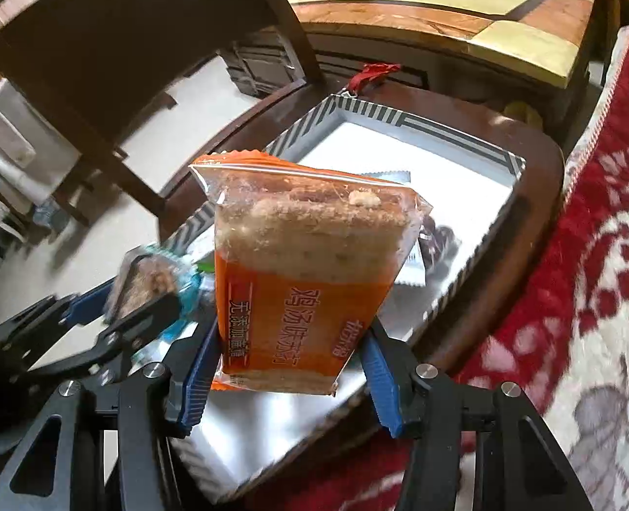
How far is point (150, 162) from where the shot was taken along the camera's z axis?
1.383m

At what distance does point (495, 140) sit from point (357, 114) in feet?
0.494

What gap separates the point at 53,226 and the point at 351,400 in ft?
6.740

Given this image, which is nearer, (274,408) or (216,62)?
(274,408)

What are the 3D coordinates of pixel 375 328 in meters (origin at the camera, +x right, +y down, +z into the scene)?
(0.022, 0.026, 0.105)

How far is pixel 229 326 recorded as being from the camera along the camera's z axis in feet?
0.319

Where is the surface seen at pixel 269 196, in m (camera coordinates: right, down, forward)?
(-0.011, -0.015, 0.074)

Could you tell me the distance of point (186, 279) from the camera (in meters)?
0.160

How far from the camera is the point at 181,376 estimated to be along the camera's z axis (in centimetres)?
7.4

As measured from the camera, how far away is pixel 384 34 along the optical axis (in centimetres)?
44.1

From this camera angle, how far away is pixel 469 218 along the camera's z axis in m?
0.215

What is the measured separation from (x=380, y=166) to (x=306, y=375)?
21.5 centimetres

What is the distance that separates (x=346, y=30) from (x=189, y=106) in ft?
4.760

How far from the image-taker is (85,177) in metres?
1.552

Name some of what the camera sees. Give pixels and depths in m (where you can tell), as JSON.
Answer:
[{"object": "red-and-cream floral blanket", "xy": [610, 241]}, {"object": "orange cracker packet", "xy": [307, 275], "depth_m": 0.085}]

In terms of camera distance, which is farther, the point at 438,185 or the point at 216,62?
the point at 216,62

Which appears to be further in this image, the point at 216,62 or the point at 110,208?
the point at 216,62

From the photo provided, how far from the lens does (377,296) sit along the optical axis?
9.2 cm
